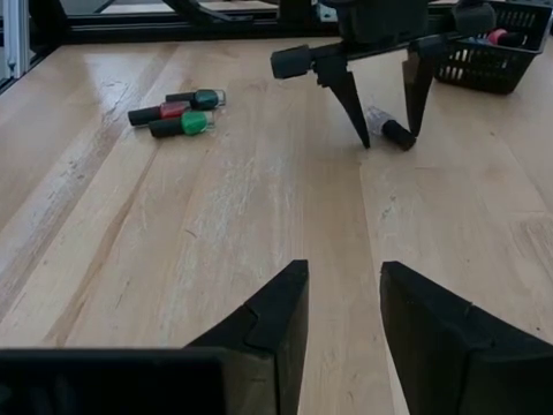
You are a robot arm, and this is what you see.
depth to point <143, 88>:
46.3 cm
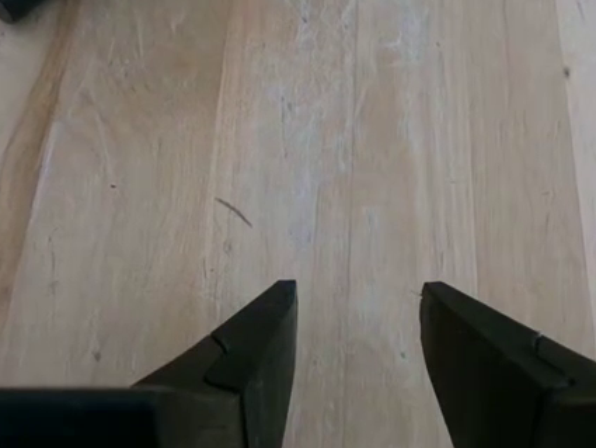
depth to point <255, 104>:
15.0 cm
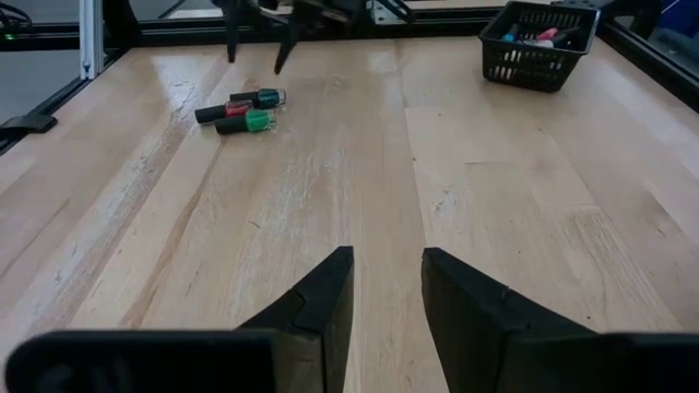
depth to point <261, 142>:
35.7 cm
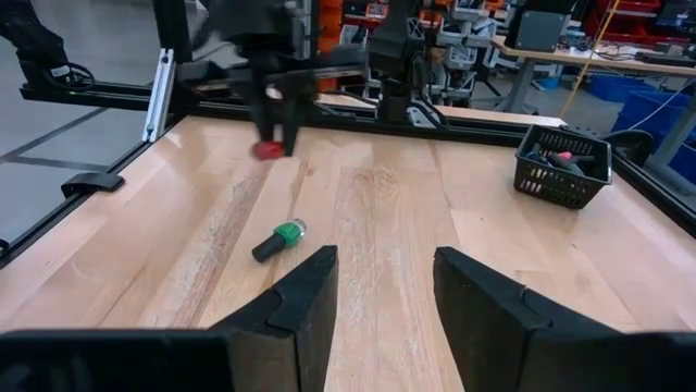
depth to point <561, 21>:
188.5 cm
